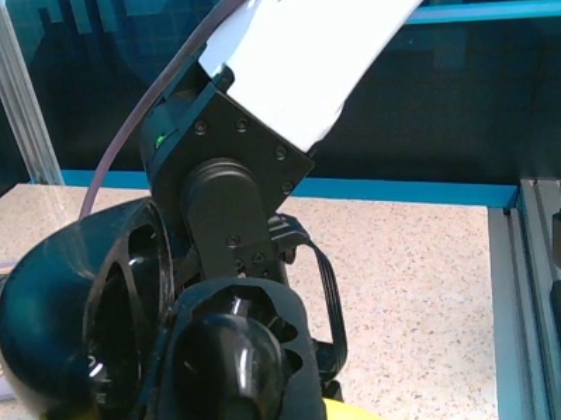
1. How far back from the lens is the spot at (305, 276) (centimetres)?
58.8
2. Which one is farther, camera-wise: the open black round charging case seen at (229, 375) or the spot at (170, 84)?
spot at (170, 84)
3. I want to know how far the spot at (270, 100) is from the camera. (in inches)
9.1
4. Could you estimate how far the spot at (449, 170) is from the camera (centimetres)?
73.7
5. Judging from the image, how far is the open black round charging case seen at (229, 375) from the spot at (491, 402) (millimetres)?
428
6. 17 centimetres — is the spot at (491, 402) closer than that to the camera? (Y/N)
N
